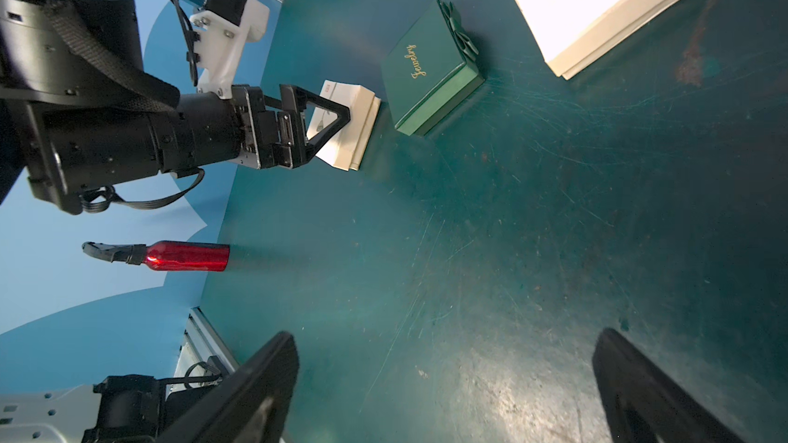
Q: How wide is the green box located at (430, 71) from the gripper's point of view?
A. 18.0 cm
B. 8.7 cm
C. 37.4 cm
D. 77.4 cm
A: B. 8.7 cm
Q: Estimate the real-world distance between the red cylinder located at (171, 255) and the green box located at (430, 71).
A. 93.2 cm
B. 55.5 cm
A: B. 55.5 cm
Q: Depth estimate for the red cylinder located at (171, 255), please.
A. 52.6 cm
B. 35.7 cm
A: A. 52.6 cm
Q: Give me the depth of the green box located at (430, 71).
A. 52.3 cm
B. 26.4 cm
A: B. 26.4 cm
